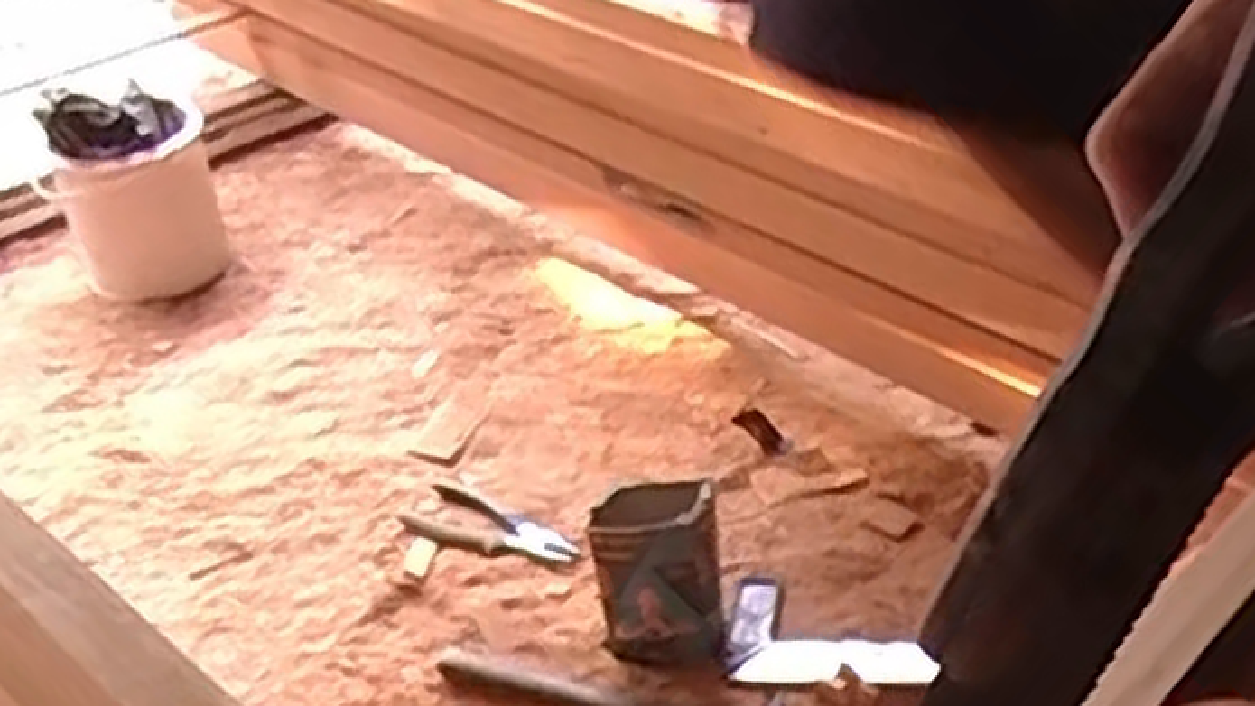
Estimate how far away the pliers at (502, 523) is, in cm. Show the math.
Edges: (404, 512), (561, 566)
Physical size parallel to the image plane ≈ 16.2 cm
Size in the image = √((561 − 404)² + (566 − 512)²) = 166 px
Focal length ≈ 1440 px
Depth = focal length × physical size ÷ size in the image = 1440 × 16.2 ÷ 166 = 140.5 cm
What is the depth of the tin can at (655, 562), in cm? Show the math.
Edges: (655, 482), (655, 666)
Physical size parallel to the image plane ≈ 15.8 cm
Size in the image = 666 − 482 = 184 px
Depth = focal length × physical size ÷ size in the image = 1440 × 15.8 ÷ 184 = 123.7 cm
